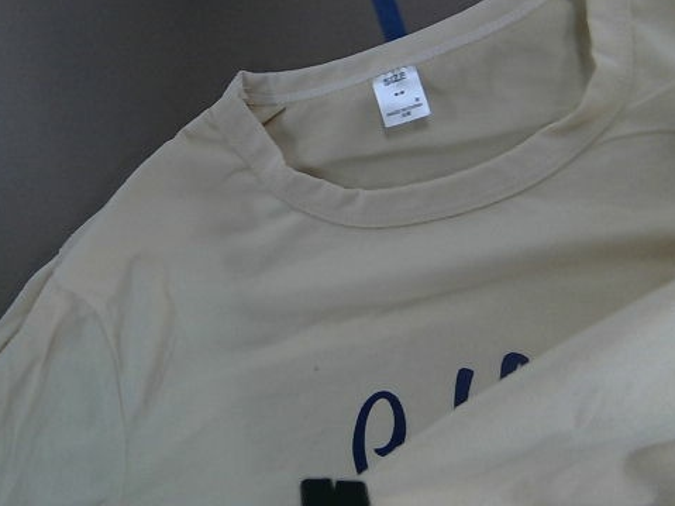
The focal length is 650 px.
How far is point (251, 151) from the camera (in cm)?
31.8
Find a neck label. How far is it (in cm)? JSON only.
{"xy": [399, 93], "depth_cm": 29.4}
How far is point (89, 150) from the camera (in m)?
0.359
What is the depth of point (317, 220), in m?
0.310
